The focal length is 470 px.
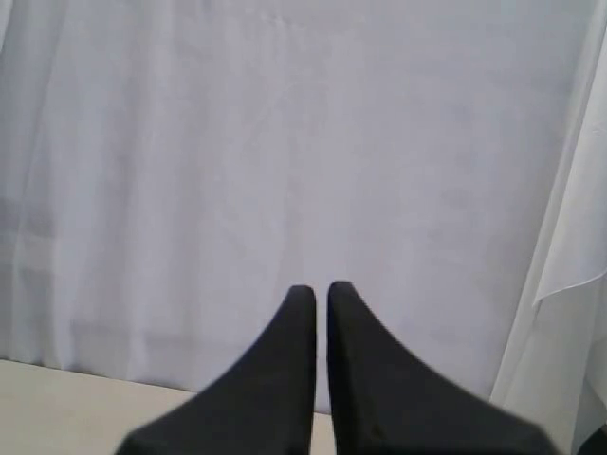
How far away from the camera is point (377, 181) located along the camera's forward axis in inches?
36.08

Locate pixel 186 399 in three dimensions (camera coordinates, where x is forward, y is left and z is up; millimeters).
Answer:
(971, 240, -393)

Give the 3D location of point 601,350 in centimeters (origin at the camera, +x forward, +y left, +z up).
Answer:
(92.1, -58.5, -27.6)

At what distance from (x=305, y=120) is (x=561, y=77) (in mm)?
481

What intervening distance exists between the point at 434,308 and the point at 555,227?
271 mm

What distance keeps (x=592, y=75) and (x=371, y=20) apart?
16.05 inches

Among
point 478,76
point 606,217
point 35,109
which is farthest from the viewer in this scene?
point 35,109

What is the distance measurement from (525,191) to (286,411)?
941 mm

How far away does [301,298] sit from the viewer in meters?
0.106

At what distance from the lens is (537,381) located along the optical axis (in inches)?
36.15

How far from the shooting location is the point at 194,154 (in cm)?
94.2

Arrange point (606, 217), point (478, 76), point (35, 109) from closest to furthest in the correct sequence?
point (606, 217) → point (478, 76) → point (35, 109)

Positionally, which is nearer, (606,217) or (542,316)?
(606,217)

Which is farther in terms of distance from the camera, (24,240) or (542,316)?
(24,240)

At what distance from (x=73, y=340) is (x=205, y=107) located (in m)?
0.577

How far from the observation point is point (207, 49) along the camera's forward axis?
3.022 ft

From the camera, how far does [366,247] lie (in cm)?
93.1

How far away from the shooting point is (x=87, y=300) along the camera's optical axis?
3.275ft

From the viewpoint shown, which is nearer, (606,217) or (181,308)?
(606,217)

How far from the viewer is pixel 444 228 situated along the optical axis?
91.5cm

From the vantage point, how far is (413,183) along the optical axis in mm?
912

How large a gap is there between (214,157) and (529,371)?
74.7cm

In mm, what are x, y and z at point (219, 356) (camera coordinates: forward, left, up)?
(989, 175, -312)
